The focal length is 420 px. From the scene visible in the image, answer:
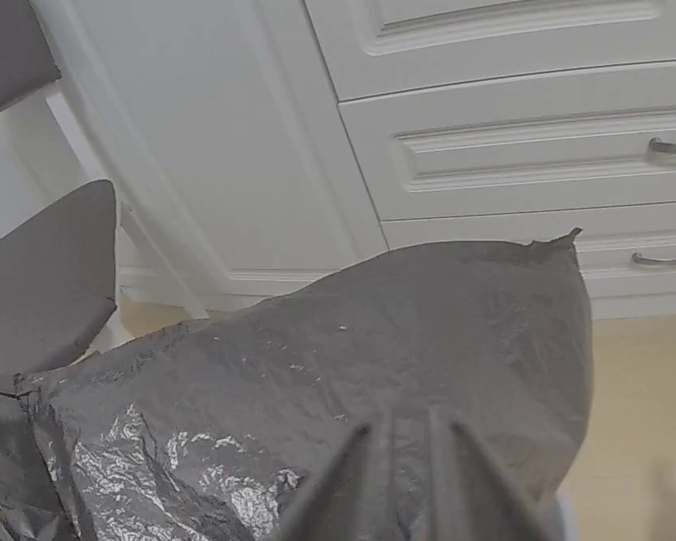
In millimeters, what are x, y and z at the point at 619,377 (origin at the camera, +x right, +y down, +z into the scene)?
(414, 177, 541)

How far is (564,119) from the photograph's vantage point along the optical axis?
37.3cm

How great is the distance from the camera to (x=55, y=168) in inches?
29.17

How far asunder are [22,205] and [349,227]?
780mm

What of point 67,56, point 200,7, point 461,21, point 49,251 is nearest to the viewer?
point 461,21

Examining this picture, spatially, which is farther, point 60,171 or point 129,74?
point 60,171

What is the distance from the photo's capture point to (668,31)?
0.882ft

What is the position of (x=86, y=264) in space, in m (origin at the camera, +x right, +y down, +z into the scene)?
(-0.262, 0.001, 0.408)

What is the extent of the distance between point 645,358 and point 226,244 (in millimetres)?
717

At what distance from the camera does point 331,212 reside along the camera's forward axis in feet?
1.934

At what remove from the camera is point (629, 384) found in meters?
0.526

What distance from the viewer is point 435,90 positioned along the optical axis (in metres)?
0.399

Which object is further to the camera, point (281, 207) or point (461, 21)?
point (281, 207)

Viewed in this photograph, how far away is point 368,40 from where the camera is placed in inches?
15.07

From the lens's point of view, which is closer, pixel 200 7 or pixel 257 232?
pixel 200 7

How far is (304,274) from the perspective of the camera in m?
0.730

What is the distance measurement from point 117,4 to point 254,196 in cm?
32.4

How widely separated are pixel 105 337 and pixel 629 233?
23.60 inches

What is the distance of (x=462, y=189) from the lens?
1.596 feet

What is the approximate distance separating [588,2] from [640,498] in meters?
0.589

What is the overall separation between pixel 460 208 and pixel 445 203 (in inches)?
0.82

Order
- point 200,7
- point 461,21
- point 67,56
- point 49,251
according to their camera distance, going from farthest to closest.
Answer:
1. point 67,56
2. point 49,251
3. point 200,7
4. point 461,21

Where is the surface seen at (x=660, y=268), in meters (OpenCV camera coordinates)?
(0.447, 0.013, 0.480)
